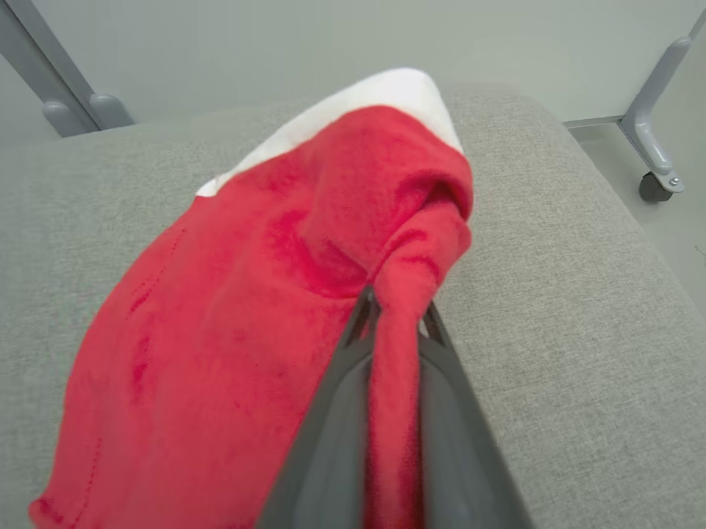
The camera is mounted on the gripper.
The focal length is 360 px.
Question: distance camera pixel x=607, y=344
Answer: Somewhere near 0.192 metres.

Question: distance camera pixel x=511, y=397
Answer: Somewhere near 0.179 metres.

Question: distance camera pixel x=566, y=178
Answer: Somewhere near 0.265 metres.

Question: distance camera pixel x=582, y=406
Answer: Somewhere near 0.176 metres.

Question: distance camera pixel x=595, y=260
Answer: Somewhere near 0.221 metres.

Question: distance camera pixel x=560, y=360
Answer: Somewhere near 0.188 metres.

